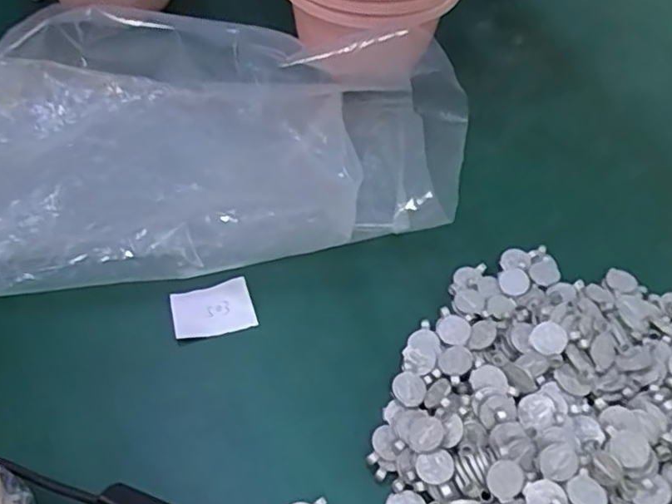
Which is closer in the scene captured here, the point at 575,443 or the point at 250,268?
the point at 575,443

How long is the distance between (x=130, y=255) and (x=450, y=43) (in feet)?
1.192

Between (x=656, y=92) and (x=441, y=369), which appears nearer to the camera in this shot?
(x=441, y=369)

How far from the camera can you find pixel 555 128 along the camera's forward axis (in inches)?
20.92

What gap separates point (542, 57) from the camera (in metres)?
0.582

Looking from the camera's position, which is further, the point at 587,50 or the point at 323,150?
the point at 587,50

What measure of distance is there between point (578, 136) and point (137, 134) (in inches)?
14.22

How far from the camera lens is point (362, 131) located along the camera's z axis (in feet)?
1.624

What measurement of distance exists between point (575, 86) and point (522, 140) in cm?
9.1

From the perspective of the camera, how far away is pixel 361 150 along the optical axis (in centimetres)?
48.4

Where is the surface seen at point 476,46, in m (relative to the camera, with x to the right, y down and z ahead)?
(0.134, -0.196, 0.595)

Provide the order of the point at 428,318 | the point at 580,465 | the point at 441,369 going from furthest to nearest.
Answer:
1. the point at 428,318
2. the point at 441,369
3. the point at 580,465

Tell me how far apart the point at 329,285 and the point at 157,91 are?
8.99 inches

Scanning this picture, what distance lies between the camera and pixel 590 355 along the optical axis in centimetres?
36.3

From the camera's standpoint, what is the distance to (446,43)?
57.5 cm

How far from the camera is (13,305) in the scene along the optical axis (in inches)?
15.29

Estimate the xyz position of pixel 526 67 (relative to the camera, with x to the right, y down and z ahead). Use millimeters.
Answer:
(174, -169, 575)

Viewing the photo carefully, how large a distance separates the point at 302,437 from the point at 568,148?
327 mm

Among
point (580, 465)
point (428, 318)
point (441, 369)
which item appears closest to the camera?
point (580, 465)

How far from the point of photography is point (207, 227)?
383 millimetres

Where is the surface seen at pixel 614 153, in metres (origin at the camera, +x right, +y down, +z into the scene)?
(0.227, -0.081, 0.515)

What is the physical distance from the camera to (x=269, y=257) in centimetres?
40.5

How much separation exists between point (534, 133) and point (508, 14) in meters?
0.178
